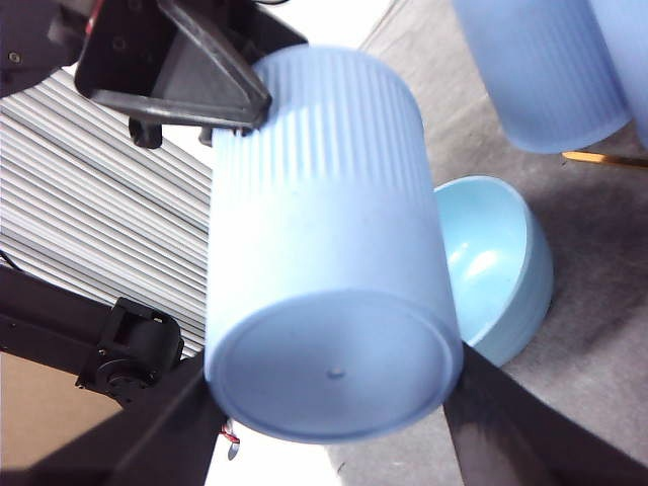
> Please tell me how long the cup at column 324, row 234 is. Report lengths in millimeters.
99
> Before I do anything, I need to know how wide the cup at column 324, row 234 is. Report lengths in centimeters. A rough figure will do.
5
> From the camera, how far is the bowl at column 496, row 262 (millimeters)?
277
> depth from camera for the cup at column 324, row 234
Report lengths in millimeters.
87
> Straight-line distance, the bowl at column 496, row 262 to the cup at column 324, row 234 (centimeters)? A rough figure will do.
22
